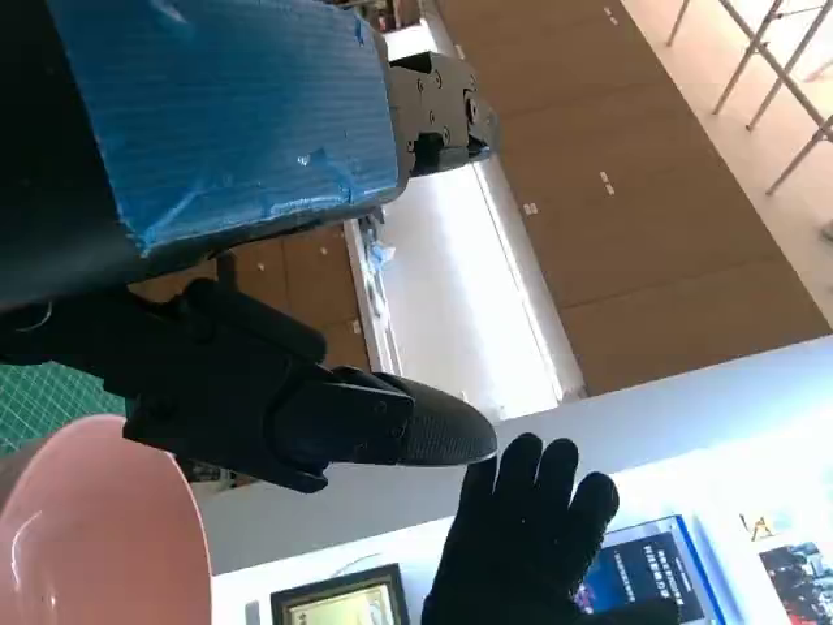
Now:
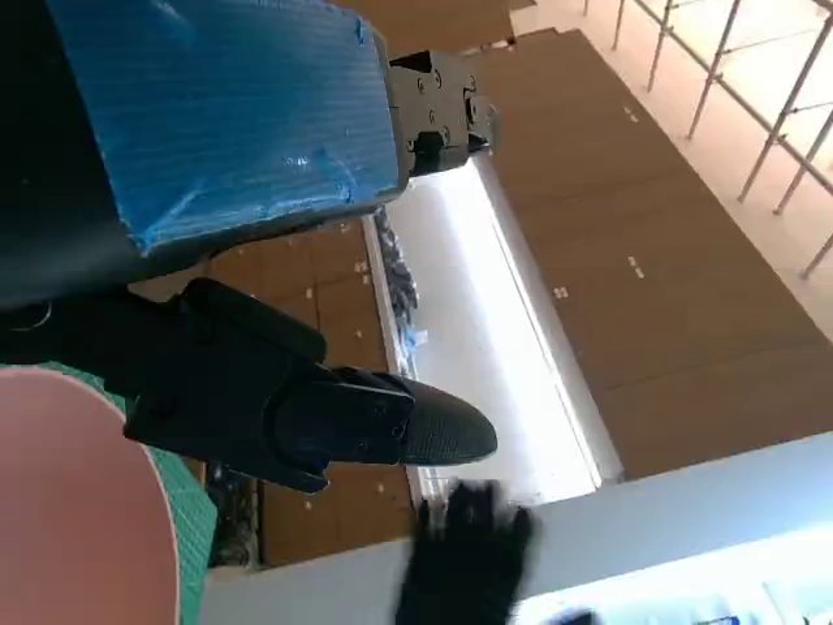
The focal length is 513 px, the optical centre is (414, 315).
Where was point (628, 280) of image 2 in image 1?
[598, 198]
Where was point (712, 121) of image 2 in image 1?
[693, 25]
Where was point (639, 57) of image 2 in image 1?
out of view
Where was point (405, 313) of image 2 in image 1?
[371, 229]
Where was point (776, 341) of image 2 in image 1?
[738, 259]
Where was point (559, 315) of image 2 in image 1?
[527, 232]
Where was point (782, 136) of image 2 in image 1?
[764, 44]
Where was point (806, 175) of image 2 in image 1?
[782, 87]
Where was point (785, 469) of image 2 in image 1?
[739, 384]
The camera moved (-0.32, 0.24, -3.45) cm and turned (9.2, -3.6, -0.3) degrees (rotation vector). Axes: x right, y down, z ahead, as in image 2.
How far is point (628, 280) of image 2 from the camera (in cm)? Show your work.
Same point in image 1: (598, 198)
Lens distortion: small
With the camera's turn undone = (598, 198) rotated by (-9.2, 3.6, 0.3) degrees = (631, 282)
Shift in x = 631 - 628 = 3 px, too small to triangulate
Depth by eye ≈ 201.3 cm
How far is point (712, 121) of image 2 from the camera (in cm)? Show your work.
Same point in image 1: (693, 25)
Lens distortion: small
With the camera's turn undone = (693, 25) rotated by (-9.2, 3.6, 0.3) degrees = (715, 119)
Shift in x = 715 - 712 = 3 px, too small to triangulate
Depth by eye ≈ 295.2 cm
